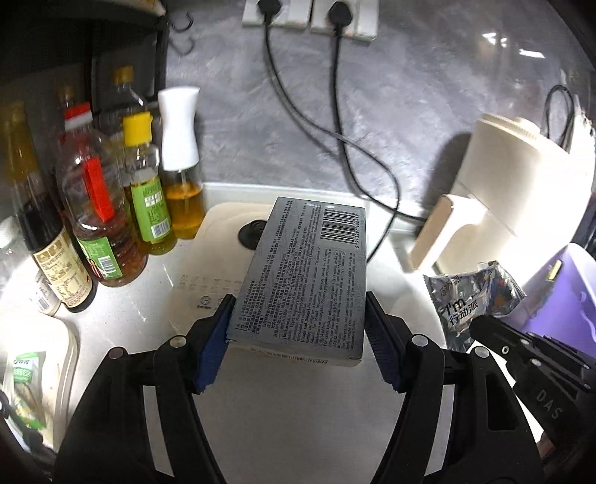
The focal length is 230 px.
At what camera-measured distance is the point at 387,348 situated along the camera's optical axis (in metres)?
0.075

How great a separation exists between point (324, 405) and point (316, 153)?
12.48 inches

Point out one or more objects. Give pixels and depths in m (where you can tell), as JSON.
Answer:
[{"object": "cooktop", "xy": [208, 268], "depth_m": 0.236}, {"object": "packet", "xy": [25, 387]}, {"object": "box", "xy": [302, 279], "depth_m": 0.113}]

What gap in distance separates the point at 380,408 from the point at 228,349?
154mm

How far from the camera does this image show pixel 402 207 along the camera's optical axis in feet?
1.237

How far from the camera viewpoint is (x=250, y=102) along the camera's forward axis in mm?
271

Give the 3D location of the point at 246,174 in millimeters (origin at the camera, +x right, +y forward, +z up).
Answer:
(-79, 340, 100)

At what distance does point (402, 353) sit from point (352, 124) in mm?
310

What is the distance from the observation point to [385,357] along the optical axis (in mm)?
75

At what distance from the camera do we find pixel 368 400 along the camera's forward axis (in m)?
0.164

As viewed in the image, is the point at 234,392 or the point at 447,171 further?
the point at 447,171

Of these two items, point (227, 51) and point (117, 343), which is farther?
point (227, 51)

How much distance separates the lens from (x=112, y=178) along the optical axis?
17.5 cm

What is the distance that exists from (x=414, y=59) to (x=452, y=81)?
0.079 meters

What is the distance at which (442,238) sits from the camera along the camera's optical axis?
9.63 inches

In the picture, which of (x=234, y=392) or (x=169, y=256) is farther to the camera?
(x=169, y=256)

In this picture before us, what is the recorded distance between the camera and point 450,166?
0.331m

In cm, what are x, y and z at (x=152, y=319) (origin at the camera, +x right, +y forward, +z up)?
(-15.6, 20.1, -8.7)
